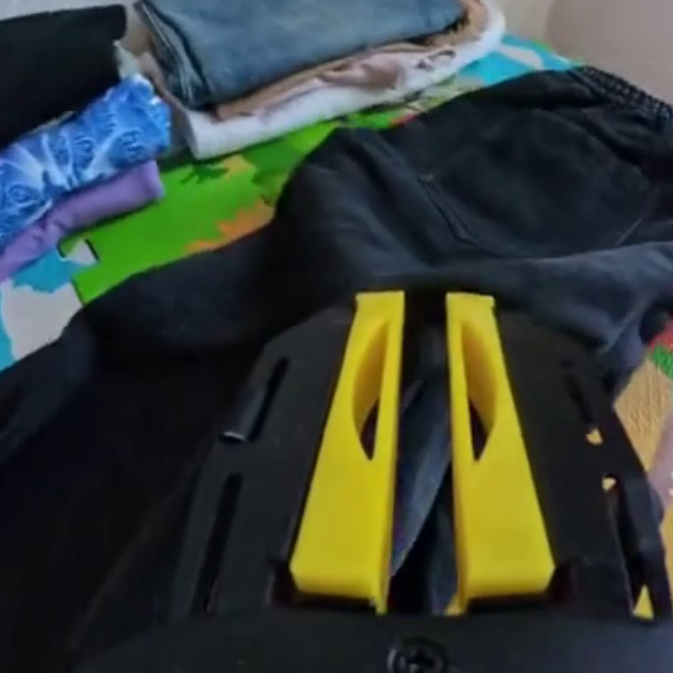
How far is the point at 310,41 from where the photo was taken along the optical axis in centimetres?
54.2

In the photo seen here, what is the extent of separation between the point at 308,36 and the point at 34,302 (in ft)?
1.505

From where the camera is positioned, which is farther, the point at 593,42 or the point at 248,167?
the point at 593,42

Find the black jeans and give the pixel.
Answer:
[493, 206]

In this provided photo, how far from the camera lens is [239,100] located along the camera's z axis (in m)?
0.550

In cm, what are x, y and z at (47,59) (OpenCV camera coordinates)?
(-33.1, -28.4, 41.7)

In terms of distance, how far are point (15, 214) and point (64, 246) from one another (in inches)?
3.63

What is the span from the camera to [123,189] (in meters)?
0.494

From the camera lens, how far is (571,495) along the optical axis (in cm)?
6.9

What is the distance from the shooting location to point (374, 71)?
0.584m

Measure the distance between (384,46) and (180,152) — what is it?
1.035ft

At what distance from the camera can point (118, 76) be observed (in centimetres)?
44.4

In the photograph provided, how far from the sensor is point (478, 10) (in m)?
0.618

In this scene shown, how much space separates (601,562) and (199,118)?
2.004 feet

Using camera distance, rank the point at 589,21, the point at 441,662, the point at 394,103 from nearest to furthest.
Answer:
the point at 441,662, the point at 394,103, the point at 589,21

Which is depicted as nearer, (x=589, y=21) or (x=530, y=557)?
(x=530, y=557)

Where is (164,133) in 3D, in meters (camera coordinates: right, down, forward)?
(-0.188, -0.206, 0.460)

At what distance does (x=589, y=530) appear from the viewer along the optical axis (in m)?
0.063
